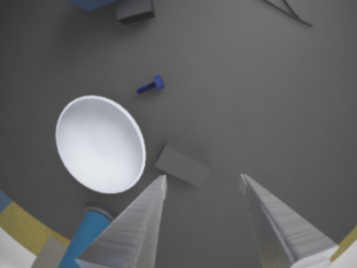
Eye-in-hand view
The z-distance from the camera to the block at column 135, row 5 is 17.7 centimeters.
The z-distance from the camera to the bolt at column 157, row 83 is 21.9 centimeters.
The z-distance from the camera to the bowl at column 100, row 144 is 26.9 centimeters.
